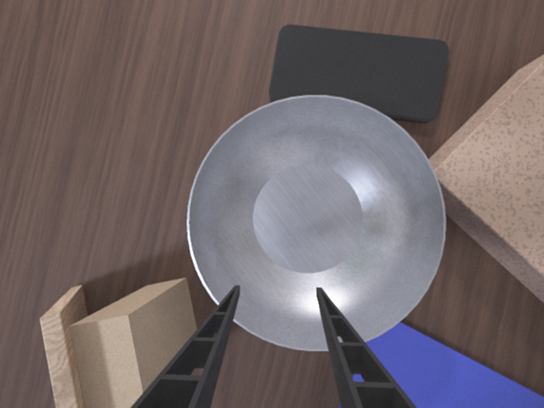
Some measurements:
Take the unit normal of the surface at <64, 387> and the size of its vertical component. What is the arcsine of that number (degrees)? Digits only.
51

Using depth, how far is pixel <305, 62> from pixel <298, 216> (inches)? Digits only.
5.5

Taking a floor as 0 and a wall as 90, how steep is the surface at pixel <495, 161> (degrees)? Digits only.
0

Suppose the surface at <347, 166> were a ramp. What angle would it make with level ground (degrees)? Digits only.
31

